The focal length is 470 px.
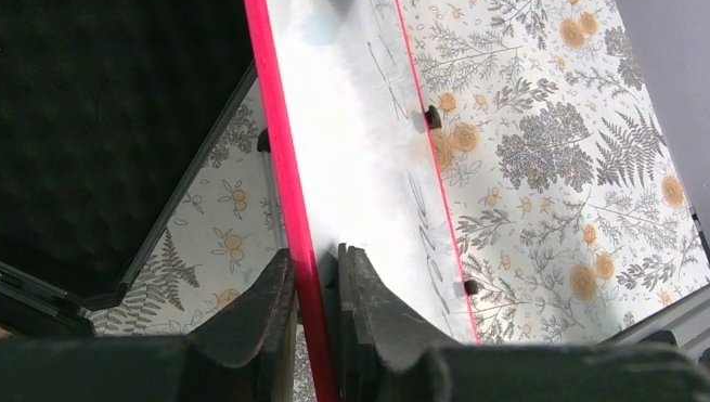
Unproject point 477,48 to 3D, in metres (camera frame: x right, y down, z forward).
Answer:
(0.130, -0.164, 0.504)

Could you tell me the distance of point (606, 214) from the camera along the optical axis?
543 mm

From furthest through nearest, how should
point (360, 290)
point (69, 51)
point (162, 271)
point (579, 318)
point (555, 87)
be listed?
point (555, 87) > point (579, 318) > point (162, 271) > point (69, 51) > point (360, 290)

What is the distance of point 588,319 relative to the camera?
497mm

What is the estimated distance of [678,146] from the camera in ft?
2.24

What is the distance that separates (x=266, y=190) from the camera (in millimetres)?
366

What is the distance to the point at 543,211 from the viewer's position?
1.638ft

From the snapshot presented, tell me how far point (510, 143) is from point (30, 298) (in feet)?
1.44

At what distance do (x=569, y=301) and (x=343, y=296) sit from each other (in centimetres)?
45.4

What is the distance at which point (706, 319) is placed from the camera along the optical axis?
585 mm

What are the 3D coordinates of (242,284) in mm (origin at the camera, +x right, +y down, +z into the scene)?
(-84, 62, 343)

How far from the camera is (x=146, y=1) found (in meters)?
0.21

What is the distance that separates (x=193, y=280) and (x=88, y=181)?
0.11m

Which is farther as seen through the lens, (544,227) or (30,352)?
(544,227)

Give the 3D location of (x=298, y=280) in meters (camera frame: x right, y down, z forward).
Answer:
(-0.015, 0.021, 0.124)

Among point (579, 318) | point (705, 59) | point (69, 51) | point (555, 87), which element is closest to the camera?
point (69, 51)

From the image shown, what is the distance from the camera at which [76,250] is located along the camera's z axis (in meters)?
0.25

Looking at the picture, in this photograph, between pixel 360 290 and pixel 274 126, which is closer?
pixel 360 290

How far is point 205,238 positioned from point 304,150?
22.6cm

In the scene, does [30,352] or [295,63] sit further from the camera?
[295,63]

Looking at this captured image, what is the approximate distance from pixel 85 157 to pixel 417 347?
0.23 metres

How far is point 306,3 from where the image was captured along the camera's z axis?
16.6 centimetres

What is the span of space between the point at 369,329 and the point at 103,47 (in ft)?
0.68
